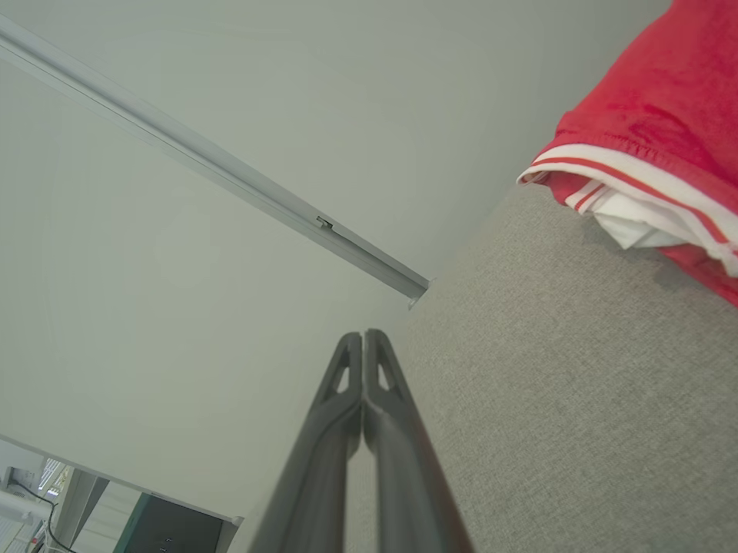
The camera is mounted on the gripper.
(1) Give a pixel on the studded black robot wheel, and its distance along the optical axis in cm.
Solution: not in the image
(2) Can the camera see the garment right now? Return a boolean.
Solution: true
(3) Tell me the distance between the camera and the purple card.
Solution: no purple card in this image
